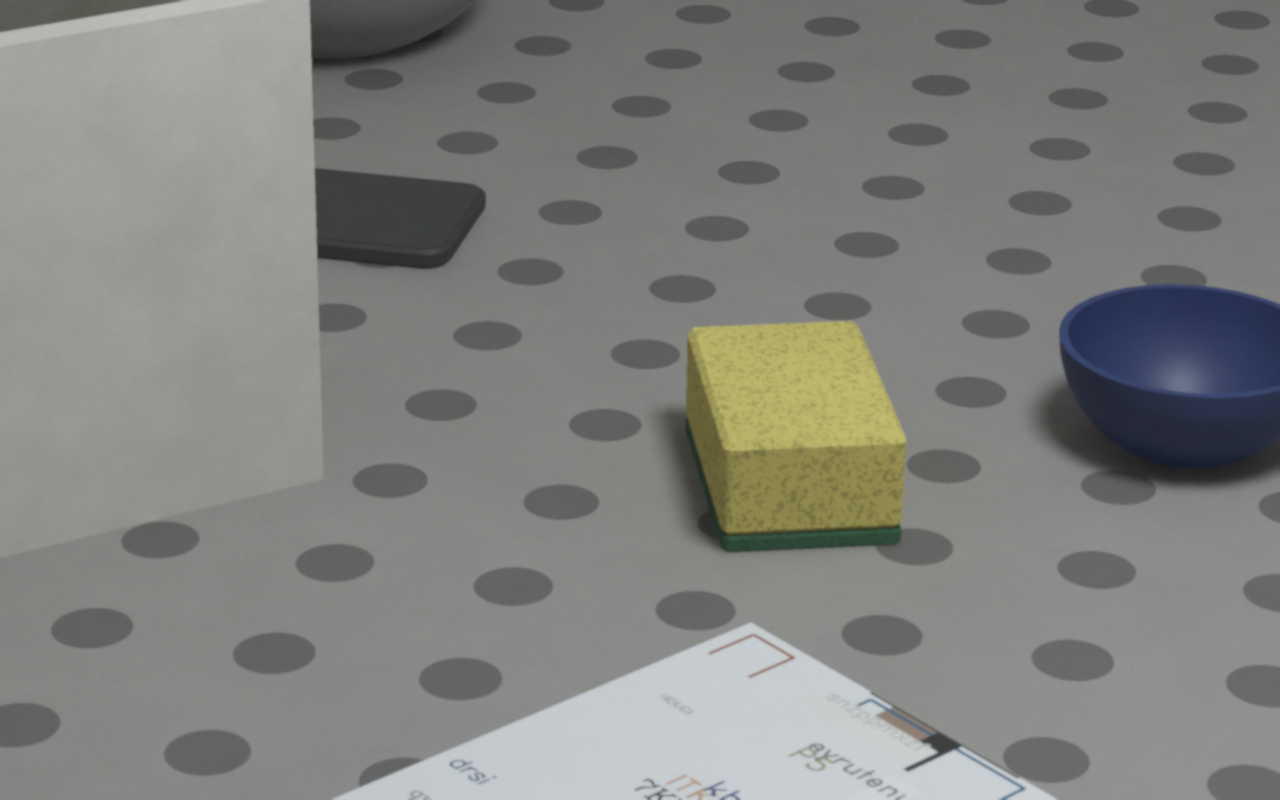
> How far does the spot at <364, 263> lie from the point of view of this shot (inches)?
around 52 in
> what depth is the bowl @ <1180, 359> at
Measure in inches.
around 48 in
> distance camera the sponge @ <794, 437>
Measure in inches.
around 44 in
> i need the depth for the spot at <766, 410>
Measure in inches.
around 44 in
